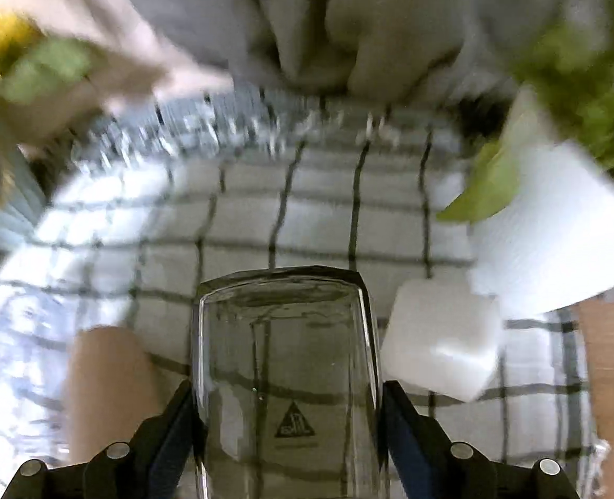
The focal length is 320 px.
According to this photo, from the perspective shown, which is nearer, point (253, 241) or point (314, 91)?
point (253, 241)

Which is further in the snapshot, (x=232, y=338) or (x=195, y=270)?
(x=195, y=270)

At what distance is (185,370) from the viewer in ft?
0.626

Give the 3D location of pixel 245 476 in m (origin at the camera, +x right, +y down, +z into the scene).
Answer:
(-0.018, 0.068, 0.079)

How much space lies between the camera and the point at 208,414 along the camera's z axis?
0.295 feet

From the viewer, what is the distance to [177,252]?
0.767ft

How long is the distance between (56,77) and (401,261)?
40.8 cm

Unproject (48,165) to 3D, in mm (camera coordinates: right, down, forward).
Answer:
(-316, -121, 300)

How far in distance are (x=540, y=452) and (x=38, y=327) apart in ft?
1.453

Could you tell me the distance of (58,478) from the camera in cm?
5.1

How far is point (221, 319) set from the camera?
0.101 m

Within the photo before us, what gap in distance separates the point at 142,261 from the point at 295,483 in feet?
0.692

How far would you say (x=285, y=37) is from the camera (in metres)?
0.252

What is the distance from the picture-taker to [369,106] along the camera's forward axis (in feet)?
0.945

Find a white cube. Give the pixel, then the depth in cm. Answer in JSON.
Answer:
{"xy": [443, 341], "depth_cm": 15.7}

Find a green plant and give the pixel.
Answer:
[564,236]

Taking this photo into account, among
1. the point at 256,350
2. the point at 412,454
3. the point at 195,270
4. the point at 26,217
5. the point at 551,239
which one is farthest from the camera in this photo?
the point at 26,217

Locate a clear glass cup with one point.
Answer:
(288, 415)

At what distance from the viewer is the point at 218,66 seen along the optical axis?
0.945 feet

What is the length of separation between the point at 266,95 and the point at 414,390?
28.6 cm

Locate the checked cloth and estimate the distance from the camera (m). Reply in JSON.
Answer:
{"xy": [311, 205], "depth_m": 0.253}
